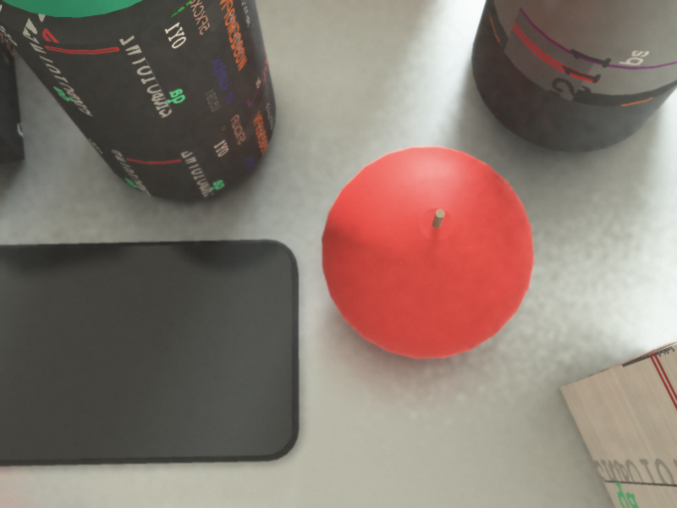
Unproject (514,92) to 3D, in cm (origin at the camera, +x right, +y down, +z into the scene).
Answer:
(6.2, -5.7, 27.9)

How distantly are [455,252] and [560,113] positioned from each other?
0.259 feet

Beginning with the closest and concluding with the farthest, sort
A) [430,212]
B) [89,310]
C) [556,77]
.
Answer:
1. [430,212]
2. [556,77]
3. [89,310]

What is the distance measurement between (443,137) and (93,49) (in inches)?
5.98

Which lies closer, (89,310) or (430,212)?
(430,212)

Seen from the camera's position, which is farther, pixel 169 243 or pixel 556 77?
pixel 169 243

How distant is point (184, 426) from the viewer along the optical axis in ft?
0.879

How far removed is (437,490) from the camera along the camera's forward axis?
269 millimetres

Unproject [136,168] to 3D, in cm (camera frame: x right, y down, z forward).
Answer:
(-6.7, -2.9, 26.3)

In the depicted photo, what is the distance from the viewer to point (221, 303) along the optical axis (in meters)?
0.279

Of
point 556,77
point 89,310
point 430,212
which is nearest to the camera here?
point 430,212

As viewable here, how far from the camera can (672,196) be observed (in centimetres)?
29.5

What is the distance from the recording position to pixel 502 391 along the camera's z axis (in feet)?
0.910

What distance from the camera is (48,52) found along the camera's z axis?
0.190 meters

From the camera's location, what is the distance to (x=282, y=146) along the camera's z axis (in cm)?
30.3

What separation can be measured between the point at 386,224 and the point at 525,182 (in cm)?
9.0

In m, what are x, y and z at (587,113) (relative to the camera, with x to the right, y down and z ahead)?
(0.084, -0.048, 0.268)

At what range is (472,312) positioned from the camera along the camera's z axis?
231 mm

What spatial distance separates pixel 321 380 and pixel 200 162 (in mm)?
87

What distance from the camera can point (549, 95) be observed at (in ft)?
0.870

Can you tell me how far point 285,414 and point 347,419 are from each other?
0.023 metres

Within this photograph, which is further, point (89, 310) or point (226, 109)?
point (89, 310)
